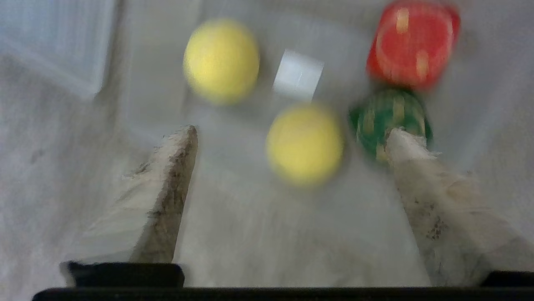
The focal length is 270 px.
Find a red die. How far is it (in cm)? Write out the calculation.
Position in the image: (414, 42)
Edge pixels: (377, 31), (450, 54)
Size in pixels = √((450 − 377)² + (54 − 31)²) = 77 px
Actual size ≈ 5.2 cm
Depth = focal length × actual size / size in pixels = 270 × 5.2 / 77 = 18.2 cm
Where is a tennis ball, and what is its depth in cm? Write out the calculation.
Position in the image: (221, 57)
Edge pixels: (183, 62), (259, 62)
Size in pixels = 259 − 183 = 76 px
Actual size ≈ 7.2 cm
Depth = focal length × actual size / size in pixels = 270 × 7.2 / 76 = 25.6 cm
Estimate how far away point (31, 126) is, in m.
0.46
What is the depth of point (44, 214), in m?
0.51
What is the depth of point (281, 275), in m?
0.33
